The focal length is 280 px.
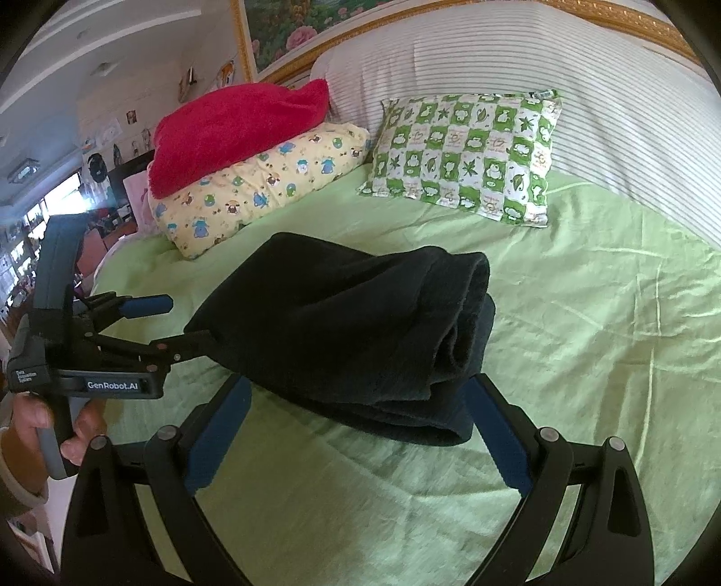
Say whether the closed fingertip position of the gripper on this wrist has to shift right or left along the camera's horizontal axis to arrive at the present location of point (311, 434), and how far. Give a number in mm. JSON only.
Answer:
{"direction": "left", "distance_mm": 36}

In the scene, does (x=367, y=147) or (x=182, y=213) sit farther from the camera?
(x=367, y=147)

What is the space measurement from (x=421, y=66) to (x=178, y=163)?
497 mm

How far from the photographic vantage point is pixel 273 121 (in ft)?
1.597

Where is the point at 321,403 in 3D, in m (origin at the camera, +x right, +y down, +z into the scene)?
(-0.027, 0.079, 0.194)

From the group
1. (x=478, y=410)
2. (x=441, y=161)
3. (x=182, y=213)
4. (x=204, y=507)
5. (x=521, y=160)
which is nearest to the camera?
(x=478, y=410)

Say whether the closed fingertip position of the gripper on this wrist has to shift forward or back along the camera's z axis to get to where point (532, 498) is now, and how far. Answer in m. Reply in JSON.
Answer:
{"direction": "back", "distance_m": 0.086}

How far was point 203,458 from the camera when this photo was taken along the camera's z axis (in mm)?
65

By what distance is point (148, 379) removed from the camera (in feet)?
0.377

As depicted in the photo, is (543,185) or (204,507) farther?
(543,185)

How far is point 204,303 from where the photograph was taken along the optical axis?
0.238 m

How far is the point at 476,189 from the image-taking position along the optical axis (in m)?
0.363

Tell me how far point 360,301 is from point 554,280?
229mm

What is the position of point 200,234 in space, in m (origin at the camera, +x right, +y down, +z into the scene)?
(-0.295, -0.116, 0.451)

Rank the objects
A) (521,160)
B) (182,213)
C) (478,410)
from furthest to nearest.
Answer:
1. (182,213)
2. (521,160)
3. (478,410)

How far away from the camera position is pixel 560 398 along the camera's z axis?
16.1 centimetres

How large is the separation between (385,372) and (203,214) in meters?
0.474

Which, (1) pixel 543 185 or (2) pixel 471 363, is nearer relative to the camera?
(2) pixel 471 363

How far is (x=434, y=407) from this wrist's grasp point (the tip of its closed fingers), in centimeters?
4.8

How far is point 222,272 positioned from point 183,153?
27.4cm

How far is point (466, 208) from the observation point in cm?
38.6

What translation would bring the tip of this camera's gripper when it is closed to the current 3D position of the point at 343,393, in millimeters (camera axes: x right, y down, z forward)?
(-10, 20, 27)

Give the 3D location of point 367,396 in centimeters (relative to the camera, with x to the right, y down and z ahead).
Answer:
(0.5, 5.5, 14.8)

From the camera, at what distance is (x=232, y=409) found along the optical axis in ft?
0.301

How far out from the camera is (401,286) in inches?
6.92

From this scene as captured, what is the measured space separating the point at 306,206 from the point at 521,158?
404 millimetres

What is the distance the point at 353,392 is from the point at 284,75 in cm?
127.8
